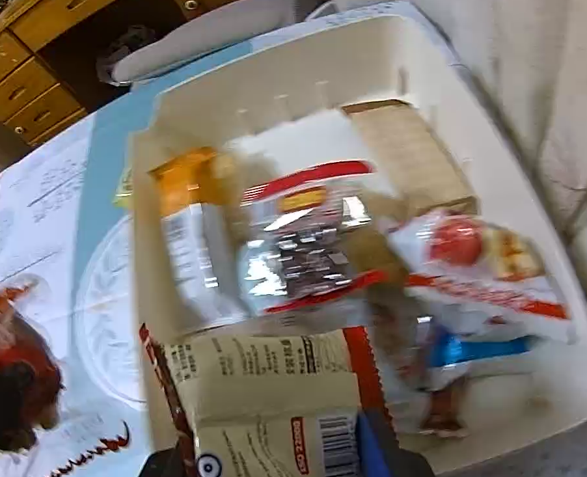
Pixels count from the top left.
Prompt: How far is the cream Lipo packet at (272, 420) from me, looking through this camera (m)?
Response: 0.098 m

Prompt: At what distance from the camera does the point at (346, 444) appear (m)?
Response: 0.099 m

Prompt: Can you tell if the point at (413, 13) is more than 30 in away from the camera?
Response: no

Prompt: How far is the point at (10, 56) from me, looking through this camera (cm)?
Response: 98.5 cm

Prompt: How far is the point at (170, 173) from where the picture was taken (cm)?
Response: 27.8 cm

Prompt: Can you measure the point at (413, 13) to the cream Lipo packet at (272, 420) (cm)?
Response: 47.3 cm

